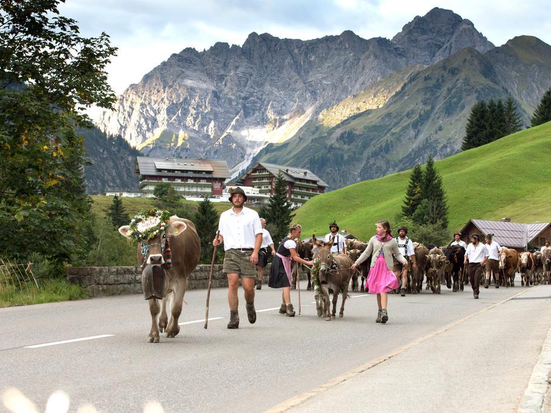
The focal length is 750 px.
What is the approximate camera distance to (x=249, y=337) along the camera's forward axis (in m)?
11.3

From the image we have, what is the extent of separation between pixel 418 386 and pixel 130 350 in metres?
4.05

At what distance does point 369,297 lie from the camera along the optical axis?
75.8ft

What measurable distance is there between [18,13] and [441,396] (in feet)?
60.1

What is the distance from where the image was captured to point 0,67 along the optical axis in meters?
20.4

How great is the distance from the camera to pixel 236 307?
12.5 metres

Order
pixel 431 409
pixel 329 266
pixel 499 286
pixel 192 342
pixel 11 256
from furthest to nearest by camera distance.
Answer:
pixel 499 286
pixel 11 256
pixel 329 266
pixel 192 342
pixel 431 409

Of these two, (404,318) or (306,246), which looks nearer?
(404,318)

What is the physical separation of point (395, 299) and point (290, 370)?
1493 cm

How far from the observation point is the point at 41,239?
756 inches

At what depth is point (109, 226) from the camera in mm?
74661

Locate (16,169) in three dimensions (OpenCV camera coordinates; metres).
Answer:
(-6.55, -0.95, 19.12)

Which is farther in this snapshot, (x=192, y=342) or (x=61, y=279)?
(x=61, y=279)

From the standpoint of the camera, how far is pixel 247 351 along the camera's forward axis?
9.83 m

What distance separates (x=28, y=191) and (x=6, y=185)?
567 millimetres

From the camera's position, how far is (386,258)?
14481 mm

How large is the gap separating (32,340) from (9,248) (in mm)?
9163

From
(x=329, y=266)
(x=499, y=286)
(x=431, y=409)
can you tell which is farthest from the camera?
(x=499, y=286)

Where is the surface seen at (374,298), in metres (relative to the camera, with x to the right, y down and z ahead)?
(2.93, 2.73, 22.38)

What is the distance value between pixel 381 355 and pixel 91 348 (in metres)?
3.78

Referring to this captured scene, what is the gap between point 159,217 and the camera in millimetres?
10287

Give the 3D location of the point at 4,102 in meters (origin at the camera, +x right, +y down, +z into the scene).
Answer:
(-6.81, -2.62, 19.06)

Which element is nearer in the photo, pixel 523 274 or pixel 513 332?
pixel 513 332
